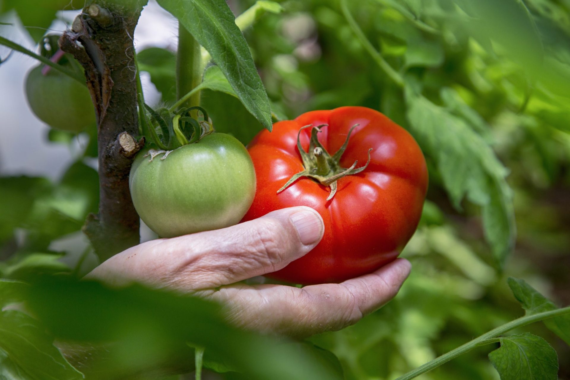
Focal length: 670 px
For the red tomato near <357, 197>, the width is 10 cm.
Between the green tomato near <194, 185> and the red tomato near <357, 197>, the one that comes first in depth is the green tomato.
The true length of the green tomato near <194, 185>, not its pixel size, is 6 cm.
